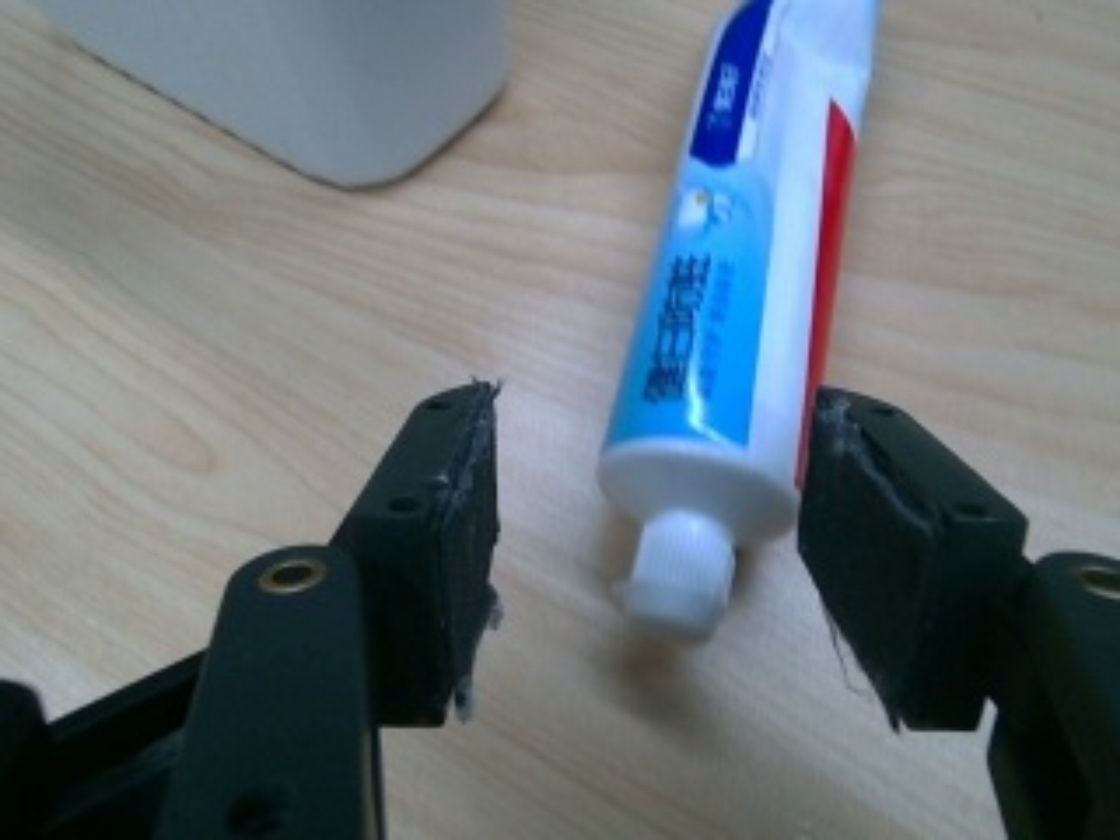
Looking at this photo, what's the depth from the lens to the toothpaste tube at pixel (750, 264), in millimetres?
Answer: 143 millimetres
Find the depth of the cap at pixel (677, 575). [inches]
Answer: 5 inches
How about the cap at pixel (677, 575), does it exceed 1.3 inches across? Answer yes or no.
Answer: no
